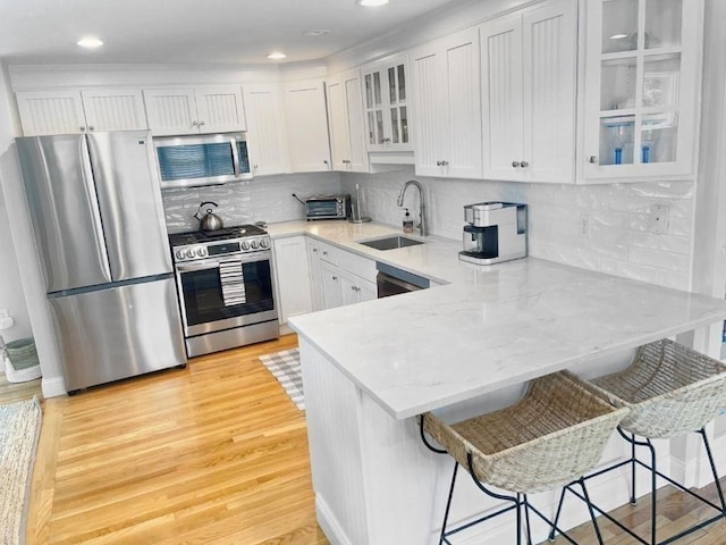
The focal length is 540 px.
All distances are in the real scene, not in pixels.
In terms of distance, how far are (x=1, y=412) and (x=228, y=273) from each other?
1.83m

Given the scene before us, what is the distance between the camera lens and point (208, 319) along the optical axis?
4.49 metres

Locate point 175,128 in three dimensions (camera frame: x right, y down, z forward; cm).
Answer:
(-154, -118, 448)

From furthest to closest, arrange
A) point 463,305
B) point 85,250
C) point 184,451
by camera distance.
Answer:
point 85,250
point 184,451
point 463,305

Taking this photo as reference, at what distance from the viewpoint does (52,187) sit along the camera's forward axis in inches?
144

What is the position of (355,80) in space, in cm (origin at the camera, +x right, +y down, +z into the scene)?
(-6, -149, 423)

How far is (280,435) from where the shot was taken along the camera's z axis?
319 cm

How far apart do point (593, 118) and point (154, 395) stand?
10.8 ft

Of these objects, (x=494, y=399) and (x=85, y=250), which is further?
(x=85, y=250)

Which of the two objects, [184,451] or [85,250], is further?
[85,250]

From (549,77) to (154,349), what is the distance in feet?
10.9

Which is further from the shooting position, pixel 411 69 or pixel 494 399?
pixel 411 69

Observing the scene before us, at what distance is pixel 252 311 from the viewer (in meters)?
4.63

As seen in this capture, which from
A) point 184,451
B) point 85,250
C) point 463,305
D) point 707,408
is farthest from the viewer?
point 85,250

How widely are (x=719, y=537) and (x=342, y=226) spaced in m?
3.52

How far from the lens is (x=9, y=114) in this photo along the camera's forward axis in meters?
3.62

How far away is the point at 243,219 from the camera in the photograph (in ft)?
17.0

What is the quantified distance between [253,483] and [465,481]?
1224 mm

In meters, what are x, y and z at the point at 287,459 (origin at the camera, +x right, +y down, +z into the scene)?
(-0.41, 1.01, 2.94)

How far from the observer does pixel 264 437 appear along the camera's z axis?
125 inches

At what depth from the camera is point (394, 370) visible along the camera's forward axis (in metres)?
1.72

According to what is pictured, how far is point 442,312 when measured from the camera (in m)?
2.26

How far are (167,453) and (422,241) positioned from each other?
7.20ft
